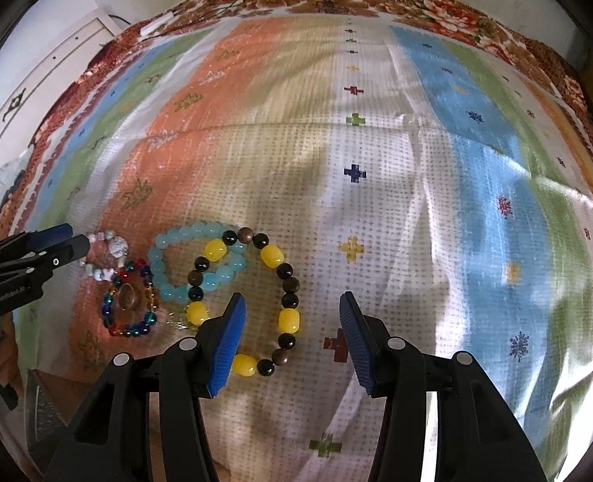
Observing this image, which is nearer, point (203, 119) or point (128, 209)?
point (128, 209)

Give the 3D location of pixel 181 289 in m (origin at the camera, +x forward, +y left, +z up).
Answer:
(0.140, 0.075, -0.031)

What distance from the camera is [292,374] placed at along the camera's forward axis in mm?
114

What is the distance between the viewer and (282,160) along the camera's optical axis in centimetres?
17.3

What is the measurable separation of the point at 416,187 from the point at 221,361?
0.162 meters

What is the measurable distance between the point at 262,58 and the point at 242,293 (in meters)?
0.306

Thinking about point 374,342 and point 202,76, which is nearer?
point 374,342

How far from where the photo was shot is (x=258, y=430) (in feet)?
0.327

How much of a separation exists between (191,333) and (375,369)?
4.43 inches

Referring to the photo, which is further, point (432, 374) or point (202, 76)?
point (202, 76)

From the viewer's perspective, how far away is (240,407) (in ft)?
0.349

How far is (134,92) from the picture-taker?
0.276m

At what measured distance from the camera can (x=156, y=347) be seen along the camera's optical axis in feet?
0.416

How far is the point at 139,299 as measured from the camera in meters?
0.142

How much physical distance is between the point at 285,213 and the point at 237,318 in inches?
3.09

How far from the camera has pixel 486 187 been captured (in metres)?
0.148

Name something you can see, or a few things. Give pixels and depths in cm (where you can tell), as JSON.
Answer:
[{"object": "striped cloth", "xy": [374, 229], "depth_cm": 14.5}, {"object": "multicolour bracelet", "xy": [116, 330]}, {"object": "yellow-and-dark bracelet", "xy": [288, 322]}, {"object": "pale blue bracelet", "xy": [170, 237]}]

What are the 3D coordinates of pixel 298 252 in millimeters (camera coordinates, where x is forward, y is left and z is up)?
(145, -1, -7)
